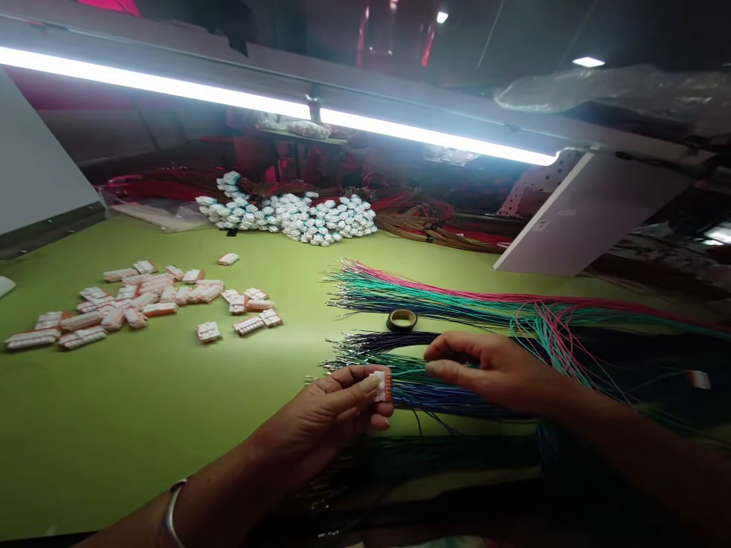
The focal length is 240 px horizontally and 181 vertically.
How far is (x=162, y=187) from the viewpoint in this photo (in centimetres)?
69.5

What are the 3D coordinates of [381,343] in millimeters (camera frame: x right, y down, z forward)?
(25, 133, 339)

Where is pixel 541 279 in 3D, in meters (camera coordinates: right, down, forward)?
(0.460, 0.017, 0.564)

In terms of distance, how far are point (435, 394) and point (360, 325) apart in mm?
156

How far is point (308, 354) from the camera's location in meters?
0.32

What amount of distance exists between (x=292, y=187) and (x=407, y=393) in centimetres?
63.4

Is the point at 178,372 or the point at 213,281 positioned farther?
the point at 213,281

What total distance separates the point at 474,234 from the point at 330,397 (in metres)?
0.69

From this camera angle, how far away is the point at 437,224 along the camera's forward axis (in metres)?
0.69

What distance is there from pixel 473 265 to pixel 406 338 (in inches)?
12.94

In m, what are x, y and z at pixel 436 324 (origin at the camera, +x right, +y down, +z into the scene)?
(0.121, 0.112, 0.383)

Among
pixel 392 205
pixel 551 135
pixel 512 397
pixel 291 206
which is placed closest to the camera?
pixel 512 397

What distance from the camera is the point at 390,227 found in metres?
0.66

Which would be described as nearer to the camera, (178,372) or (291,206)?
(178,372)

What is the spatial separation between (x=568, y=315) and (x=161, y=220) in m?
0.88

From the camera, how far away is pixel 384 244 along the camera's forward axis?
1.968ft

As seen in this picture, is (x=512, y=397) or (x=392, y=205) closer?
(x=512, y=397)

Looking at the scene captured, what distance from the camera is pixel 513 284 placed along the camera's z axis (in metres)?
0.53

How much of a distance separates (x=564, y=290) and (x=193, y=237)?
85.8 centimetres

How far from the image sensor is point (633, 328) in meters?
0.42

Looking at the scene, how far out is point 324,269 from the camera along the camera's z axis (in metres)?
0.47

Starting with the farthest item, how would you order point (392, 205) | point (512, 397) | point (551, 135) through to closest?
point (392, 205) → point (551, 135) → point (512, 397)

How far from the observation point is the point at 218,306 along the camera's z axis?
1.253ft
